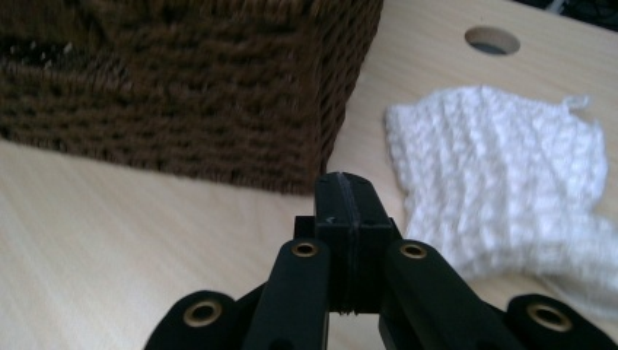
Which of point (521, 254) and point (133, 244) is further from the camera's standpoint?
point (133, 244)

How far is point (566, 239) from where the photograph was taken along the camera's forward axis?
0.144 metres

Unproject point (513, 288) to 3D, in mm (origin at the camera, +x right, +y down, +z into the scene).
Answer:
(109, 60, 167)

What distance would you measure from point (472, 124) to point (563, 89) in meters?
0.134

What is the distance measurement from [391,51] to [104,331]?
11.54 inches

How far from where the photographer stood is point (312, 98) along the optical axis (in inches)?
5.76

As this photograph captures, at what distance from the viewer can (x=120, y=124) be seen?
0.188 meters

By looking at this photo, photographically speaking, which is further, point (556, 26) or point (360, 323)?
point (556, 26)

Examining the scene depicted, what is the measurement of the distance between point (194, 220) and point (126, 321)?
0.203ft

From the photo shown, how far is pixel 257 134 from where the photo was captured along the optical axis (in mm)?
168

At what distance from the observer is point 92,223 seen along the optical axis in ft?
0.634

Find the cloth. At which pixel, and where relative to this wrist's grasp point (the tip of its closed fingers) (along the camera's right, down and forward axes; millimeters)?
(503, 190), offset (90, 1, 48)

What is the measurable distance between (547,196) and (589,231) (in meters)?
0.024

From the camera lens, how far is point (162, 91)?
161 millimetres

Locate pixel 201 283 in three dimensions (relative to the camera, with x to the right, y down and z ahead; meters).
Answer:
(-0.058, 0.059, 0.171)

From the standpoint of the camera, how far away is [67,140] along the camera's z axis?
214 millimetres

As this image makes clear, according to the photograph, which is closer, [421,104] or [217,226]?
[217,226]

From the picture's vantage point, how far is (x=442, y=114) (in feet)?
0.693
